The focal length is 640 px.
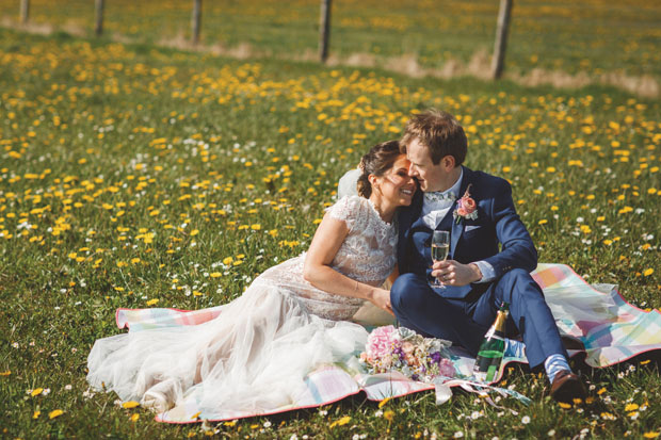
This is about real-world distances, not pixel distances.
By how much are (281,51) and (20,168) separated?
12319mm

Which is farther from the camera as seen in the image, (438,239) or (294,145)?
(294,145)

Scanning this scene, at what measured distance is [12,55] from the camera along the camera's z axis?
52.4 ft

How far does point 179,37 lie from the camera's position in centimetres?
1944

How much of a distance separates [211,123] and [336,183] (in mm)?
3203

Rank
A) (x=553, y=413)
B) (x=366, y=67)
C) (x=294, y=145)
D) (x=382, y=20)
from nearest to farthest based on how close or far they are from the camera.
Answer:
(x=553, y=413), (x=294, y=145), (x=366, y=67), (x=382, y=20)

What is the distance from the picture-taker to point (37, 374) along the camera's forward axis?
141 inches

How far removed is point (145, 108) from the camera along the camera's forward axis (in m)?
10.2

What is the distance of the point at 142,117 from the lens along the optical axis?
9562 mm

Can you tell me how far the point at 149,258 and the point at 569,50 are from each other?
22.9 m

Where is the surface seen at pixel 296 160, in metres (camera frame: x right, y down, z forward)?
(-0.37, -0.66, 7.11)

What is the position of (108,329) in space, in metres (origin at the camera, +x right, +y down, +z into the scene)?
(-1.43, 0.71, 4.16)

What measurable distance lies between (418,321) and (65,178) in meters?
4.56

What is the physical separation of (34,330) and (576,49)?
2487 centimetres

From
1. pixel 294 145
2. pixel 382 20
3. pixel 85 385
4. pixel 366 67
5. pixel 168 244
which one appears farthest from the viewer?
pixel 382 20

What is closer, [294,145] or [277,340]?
[277,340]

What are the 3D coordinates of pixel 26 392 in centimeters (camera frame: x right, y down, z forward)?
(-159, 90, 336)

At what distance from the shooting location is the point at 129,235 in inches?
215

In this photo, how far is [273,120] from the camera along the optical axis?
29.6ft

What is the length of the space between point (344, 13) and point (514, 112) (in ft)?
102

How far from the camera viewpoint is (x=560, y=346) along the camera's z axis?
10.3 feet

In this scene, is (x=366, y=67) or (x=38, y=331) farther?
(x=366, y=67)

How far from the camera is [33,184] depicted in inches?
271
